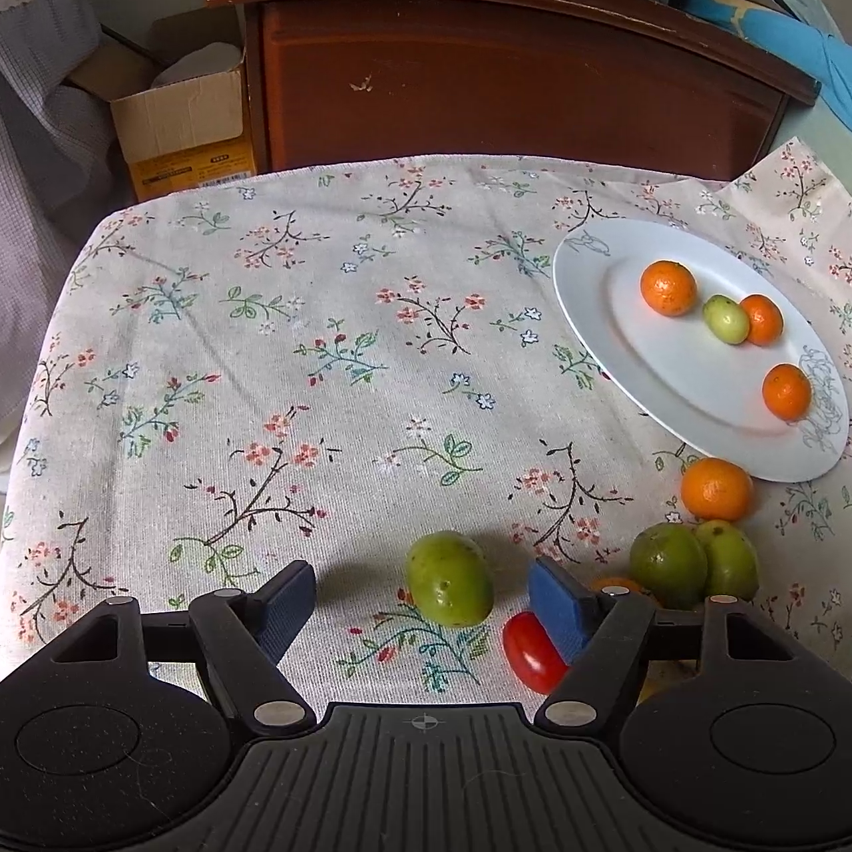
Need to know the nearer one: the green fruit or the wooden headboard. The green fruit is nearer the lens.
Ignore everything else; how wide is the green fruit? 0.025m, roughly.
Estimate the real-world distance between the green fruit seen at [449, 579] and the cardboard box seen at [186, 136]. ~0.441m
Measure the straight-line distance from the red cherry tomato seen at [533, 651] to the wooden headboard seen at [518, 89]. They're about 0.345m apart.
